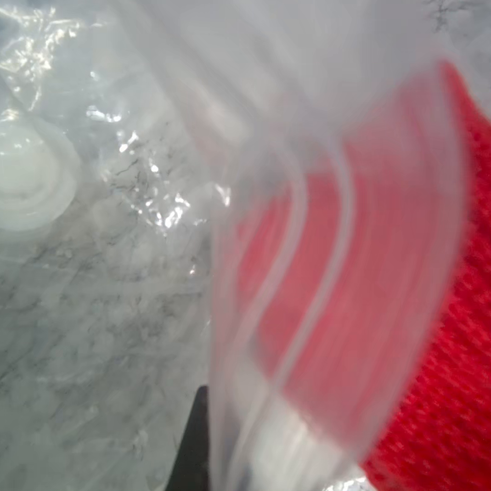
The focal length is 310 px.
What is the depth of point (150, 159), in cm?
16.9
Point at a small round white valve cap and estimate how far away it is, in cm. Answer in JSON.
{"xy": [19, 164], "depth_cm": 17.2}
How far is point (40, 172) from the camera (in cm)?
17.1
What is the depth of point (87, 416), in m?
0.14
